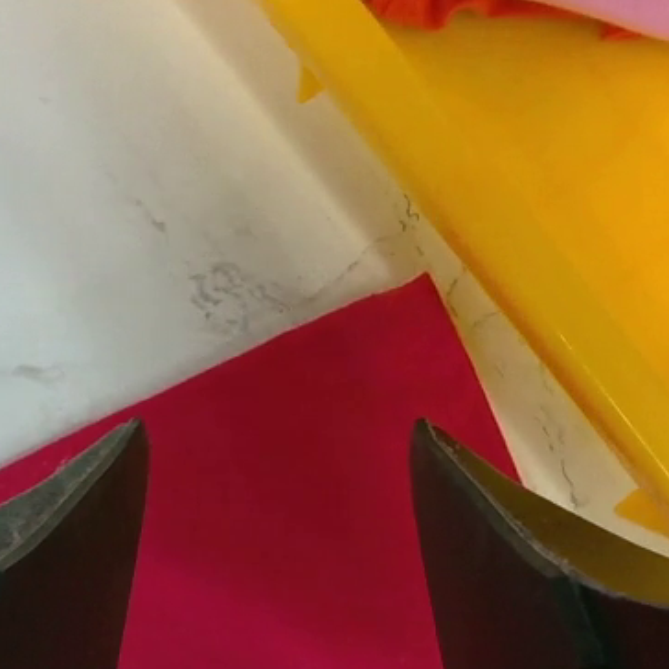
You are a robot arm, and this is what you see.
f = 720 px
1. The cloth seen at (282, 655), left or right of the fingertips, and how much?
0.001 meters right
2. Along the approach direction, how far is the yellow tray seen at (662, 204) past the fingertips?
roughly 0.063 meters
3. L/R offset to the yellow tray from the tips?
0.098 meters right
4. Depth of the cloth seen at (282, 655) from the viewer?
roughly 0.179 meters
